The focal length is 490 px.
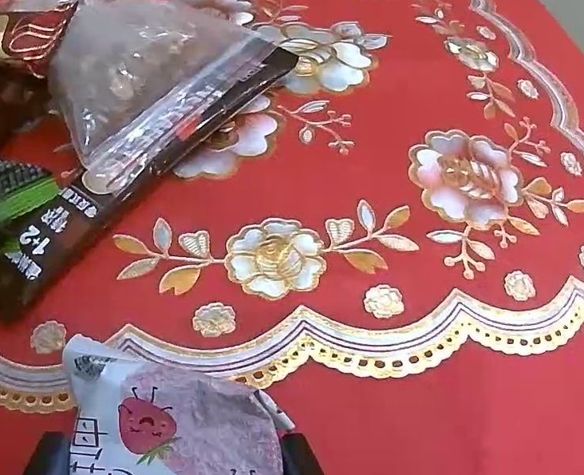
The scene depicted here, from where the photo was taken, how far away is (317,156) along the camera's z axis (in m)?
0.177

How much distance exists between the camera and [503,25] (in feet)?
0.803

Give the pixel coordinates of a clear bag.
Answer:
(144, 72)

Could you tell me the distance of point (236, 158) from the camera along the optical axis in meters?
0.174

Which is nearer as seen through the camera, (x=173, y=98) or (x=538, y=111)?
(x=173, y=98)

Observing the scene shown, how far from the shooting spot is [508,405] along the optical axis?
0.443 ft

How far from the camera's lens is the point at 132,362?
110 mm

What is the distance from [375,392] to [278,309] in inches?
1.47

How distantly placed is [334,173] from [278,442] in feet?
0.325

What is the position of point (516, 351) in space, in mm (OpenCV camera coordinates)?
(74, 32, 144)

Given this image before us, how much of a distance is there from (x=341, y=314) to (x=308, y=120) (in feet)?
0.259

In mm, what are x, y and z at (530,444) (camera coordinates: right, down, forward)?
(76, 57, 129)

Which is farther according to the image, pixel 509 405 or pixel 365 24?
pixel 365 24

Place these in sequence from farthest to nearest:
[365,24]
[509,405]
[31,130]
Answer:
[365,24] → [31,130] → [509,405]

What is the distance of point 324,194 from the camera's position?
0.551 ft

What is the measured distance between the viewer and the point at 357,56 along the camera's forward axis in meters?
0.211

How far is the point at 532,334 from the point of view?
0.148 m

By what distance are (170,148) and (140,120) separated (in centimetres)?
1.4
